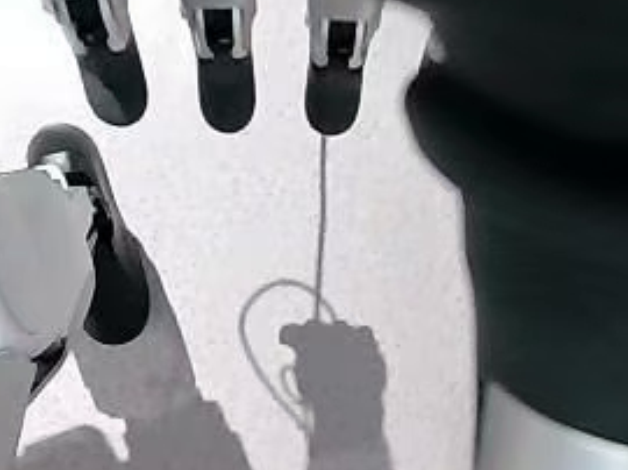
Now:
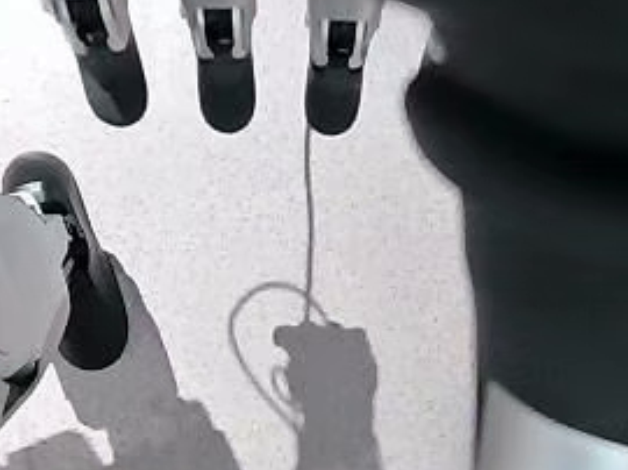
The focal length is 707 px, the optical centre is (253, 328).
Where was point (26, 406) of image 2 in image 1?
[49, 393]
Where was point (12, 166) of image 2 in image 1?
[36, 139]
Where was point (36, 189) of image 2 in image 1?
[61, 160]
